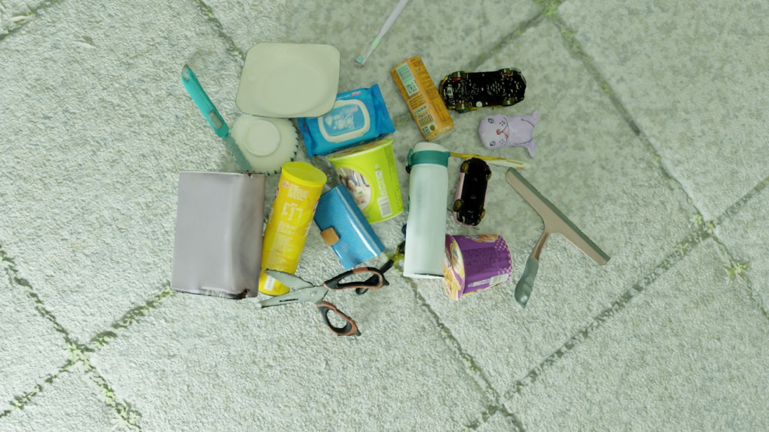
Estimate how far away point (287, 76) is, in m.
1.04
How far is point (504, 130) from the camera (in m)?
1.11
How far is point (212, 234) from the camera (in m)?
0.97
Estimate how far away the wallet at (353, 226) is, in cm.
106.2
